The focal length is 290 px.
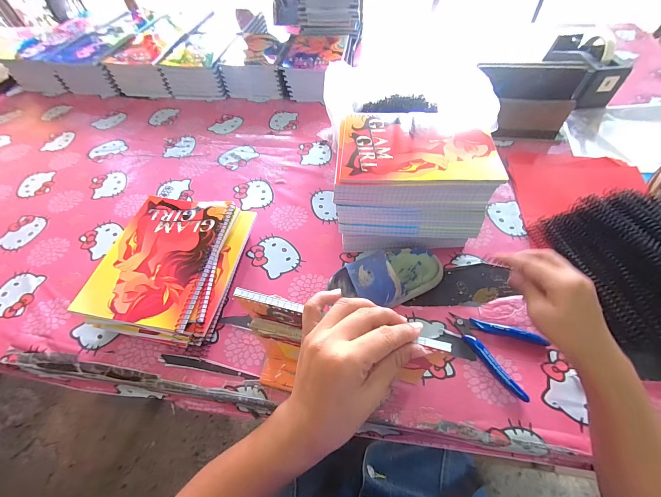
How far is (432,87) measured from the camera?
0.616 meters

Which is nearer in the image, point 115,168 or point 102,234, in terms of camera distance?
point 102,234

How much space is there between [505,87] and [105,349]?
87.1cm

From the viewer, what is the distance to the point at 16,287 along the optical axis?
48.3cm

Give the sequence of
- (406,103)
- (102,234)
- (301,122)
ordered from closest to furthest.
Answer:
(102,234)
(406,103)
(301,122)

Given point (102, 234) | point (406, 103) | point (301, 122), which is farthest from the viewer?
point (301, 122)

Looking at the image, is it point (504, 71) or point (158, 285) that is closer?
point (158, 285)

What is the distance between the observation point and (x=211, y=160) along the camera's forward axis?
0.644 m

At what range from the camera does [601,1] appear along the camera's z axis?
4.554 feet

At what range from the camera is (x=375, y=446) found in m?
0.458

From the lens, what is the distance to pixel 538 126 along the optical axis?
0.625 m

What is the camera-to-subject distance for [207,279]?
395 mm

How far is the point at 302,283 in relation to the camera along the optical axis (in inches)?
17.98

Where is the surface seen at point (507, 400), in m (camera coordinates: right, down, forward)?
(0.212, 0.182, 0.348)

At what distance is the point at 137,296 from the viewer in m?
0.377

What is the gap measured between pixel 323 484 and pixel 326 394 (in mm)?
284

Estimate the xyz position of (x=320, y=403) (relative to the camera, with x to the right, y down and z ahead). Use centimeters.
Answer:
(-0.7, 11.0, 20.6)

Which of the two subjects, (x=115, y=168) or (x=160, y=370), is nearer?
(x=160, y=370)

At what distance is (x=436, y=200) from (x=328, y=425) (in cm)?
29.0

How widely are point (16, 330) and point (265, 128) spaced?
586mm

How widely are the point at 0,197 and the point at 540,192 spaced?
1.069 m

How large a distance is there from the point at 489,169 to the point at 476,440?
1.030ft

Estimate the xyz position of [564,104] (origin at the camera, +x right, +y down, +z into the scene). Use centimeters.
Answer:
(48.5, -29.7, 60.2)
